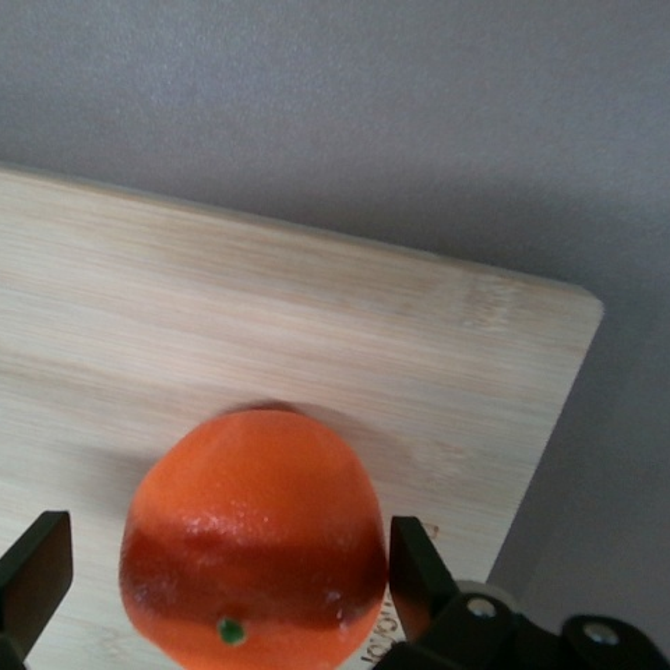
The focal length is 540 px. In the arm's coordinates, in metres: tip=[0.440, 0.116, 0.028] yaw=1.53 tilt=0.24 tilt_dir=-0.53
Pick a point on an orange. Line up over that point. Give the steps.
Orange: at (254, 531)
Where the gripper would land: (231, 545)
Gap right in the image: about 0.011 m
Gap up in the image: about 0.025 m
Image right, in the arm's axes = (cos(yaw), sin(yaw)) = (cos(1.53), sin(1.53)) = (0.041, 0.999)
Image up, in the arm's axes = (-sin(yaw), cos(yaw)) = (-0.999, 0.041)
Move = gap right * image right + gap up * image up = 0.011 * (0.041, 0.999) + 0.025 * (-0.999, 0.041) = (-0.025, 0.012) m
Target = tip + move = (0.440, 0.116) + (-0.025, 0.012) = (0.415, 0.128) m
Length of the move = sqrt((-0.025)^2 + 0.012^2) = 0.028 m
Lined up before moving (within 0.02 m)? 0.028 >= 0.02, so no
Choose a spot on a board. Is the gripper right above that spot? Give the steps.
Board: at (94, 321)
Where the gripper would land: (231, 545)
Gap right in the image: about -0.045 m
Gap up in the image: about 0.065 m
Image right, in the arm's axes = (cos(yaw), sin(yaw)) = (cos(1.53), sin(1.53)) = (0.041, 0.999)
Image up, in the arm's axes = (-sin(yaw), cos(yaw)) = (-0.999, 0.041)
Move = gap right * image right + gap up * image up = -0.045 * (0.041, 0.999) + 0.065 * (-0.999, 0.041) = (-0.067, -0.042) m
Target = tip + move = (0.440, 0.116) + (-0.067, -0.042) = (0.373, 0.074) m
Length of the move = sqrt((-0.067)^2 + (-0.042)^2) = 0.079 m
Lined up (within 0.02 m)? 0.079 >= 0.02, so no
